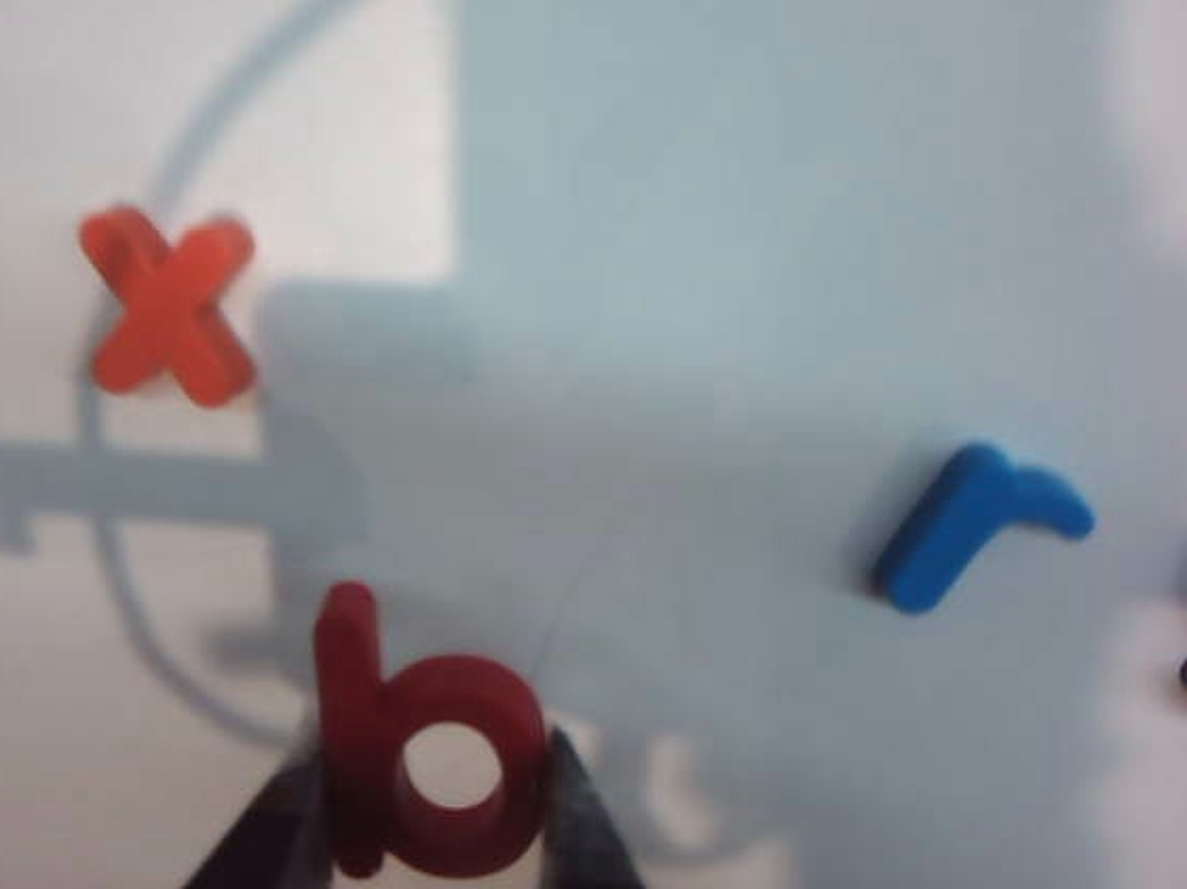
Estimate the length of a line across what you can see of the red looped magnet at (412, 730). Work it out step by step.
Actual size ≈ 2.2 cm
Edges: (322, 730), (543, 730)
Size in pixels = 543 - 322 = 221 px
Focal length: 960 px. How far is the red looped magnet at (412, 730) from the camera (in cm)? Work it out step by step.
Distance from the camera = focal length · actual size / size in pixels = 960 · 2.2 / 221 = 9.6 cm
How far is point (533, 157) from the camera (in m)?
0.114
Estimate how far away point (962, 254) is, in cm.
11.3
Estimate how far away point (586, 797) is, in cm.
8.6
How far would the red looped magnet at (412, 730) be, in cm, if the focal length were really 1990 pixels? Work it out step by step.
Distance from the camera = focal length · actual size / size in pixels = 1990 · 2.2 / 221 = 19.8 cm
